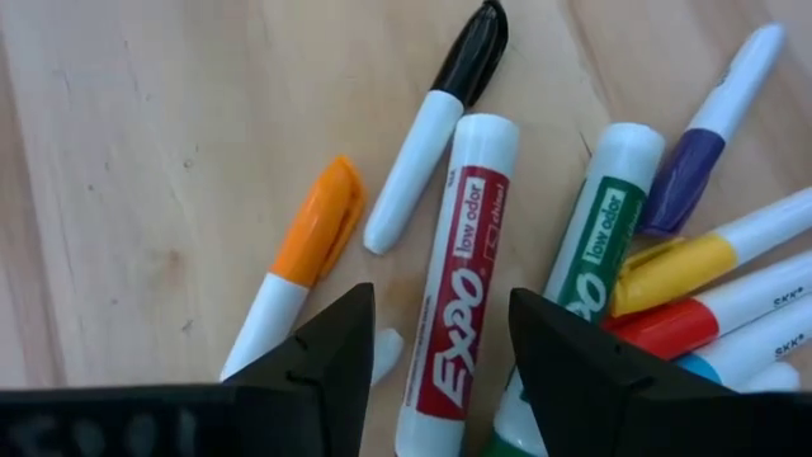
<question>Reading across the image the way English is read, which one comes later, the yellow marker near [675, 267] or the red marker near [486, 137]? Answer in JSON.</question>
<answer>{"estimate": "the yellow marker"}</answer>
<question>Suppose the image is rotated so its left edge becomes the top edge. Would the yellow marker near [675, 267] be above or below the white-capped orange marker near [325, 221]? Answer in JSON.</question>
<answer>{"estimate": "below"}</answer>
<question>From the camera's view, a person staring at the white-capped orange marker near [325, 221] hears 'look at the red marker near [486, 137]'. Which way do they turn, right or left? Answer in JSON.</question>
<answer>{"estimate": "right"}</answer>
